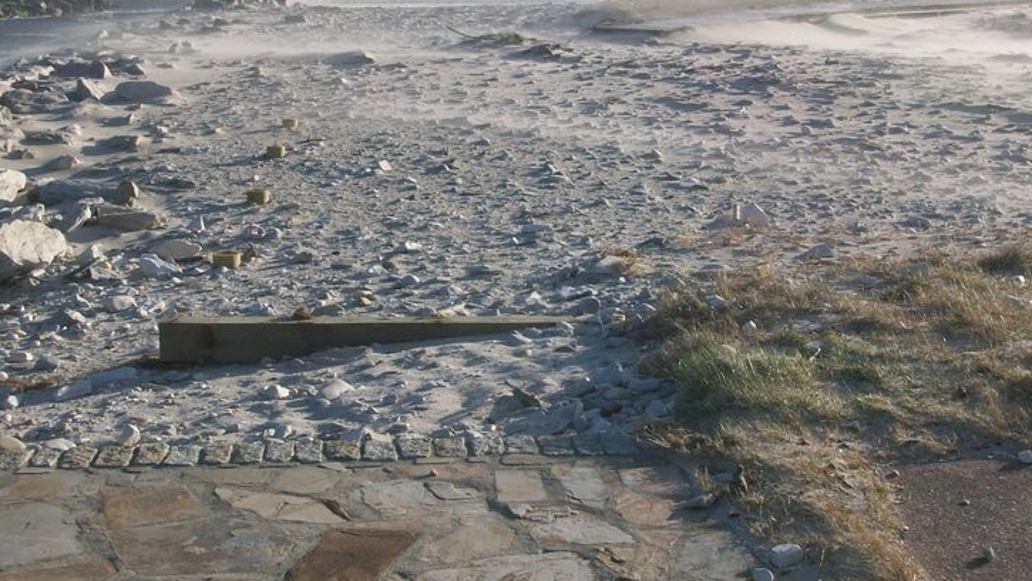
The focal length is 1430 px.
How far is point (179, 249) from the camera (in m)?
7.936
